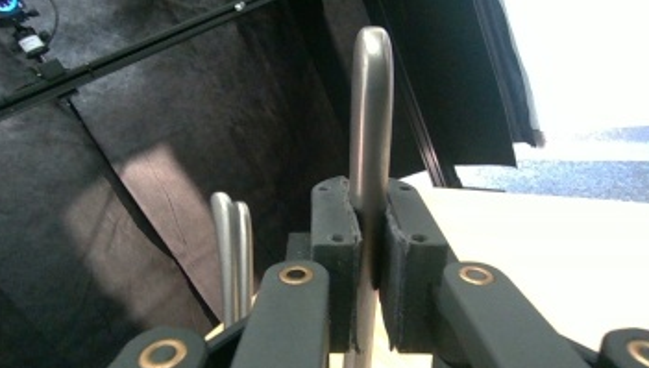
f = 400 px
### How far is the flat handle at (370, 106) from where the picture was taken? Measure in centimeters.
About 8.4 centimeters

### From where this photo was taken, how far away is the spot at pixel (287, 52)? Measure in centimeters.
About 138.0 centimeters

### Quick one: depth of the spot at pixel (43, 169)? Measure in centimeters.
About 104.4 centimeters

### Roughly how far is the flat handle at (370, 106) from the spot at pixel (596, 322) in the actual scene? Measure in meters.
About 0.336 meters

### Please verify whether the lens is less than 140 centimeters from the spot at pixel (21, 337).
Yes

